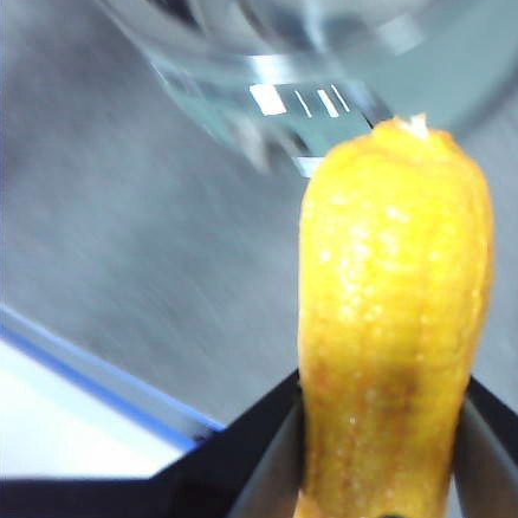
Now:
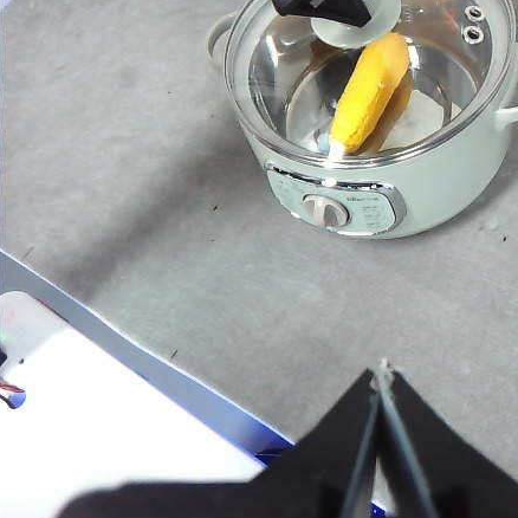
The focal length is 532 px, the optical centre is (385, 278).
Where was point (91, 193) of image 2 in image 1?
out of view
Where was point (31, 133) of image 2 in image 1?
out of view
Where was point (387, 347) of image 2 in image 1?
hidden
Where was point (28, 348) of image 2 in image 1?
out of view
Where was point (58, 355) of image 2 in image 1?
out of view
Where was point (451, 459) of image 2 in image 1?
on the gripper
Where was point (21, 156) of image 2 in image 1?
out of view
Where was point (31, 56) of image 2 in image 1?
out of view
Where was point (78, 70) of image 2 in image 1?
out of view
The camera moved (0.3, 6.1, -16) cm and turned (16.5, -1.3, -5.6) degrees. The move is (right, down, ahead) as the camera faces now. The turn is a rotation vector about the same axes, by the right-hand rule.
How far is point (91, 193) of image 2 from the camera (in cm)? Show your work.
Match in image 1: out of view, so can't triangulate
Depth by eye ~ 59.2 cm
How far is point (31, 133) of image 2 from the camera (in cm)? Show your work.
Match in image 1: out of view, so can't triangulate
Depth by eye ~ 64.0 cm
